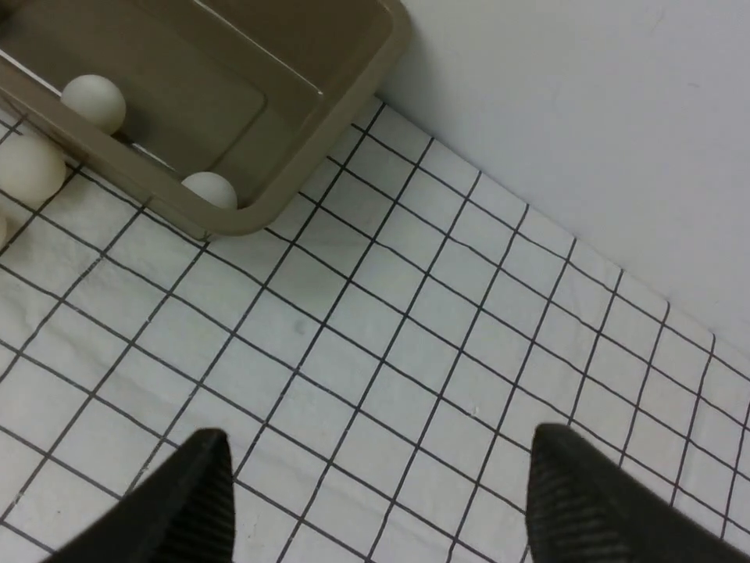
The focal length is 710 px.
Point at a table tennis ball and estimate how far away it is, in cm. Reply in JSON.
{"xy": [29, 165], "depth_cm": 45.2}
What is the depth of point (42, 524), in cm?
39.2
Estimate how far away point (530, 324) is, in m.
0.552
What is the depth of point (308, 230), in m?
0.516
